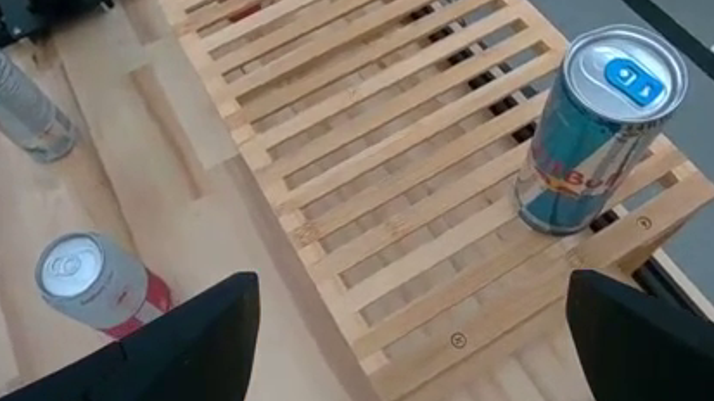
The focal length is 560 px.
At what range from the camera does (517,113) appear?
40.1 centimetres

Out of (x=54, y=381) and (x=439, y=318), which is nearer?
(x=54, y=381)

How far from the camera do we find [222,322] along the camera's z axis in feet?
0.277

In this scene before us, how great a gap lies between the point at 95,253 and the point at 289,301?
177 millimetres

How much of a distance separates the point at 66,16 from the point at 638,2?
5.552ft

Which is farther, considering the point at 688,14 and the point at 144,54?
the point at 688,14

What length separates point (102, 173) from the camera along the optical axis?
60.9 centimetres

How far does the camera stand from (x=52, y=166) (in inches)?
24.33

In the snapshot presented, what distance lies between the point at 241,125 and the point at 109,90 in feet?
1.074

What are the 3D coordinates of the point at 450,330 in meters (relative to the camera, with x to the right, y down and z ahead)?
(0.056, 0.078, 0.333)

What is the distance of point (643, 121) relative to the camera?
0.232 m

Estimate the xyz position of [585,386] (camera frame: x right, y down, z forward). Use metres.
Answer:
(0.195, 0.159, 0.474)

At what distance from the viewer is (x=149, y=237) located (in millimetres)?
569

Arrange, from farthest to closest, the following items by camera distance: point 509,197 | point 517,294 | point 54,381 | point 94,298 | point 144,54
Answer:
point 144,54, point 94,298, point 509,197, point 517,294, point 54,381

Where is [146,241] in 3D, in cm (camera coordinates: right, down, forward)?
(-21.3, 4.1, 56.8)

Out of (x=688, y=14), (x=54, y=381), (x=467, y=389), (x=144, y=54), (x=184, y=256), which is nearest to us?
(x=54, y=381)

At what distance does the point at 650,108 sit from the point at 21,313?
0.566m

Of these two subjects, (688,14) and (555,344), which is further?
(688,14)

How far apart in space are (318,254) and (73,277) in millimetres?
197

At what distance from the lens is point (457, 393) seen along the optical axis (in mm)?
478

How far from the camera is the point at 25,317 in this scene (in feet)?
1.777

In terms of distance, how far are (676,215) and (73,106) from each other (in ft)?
2.053

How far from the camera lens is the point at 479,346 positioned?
12.91 inches
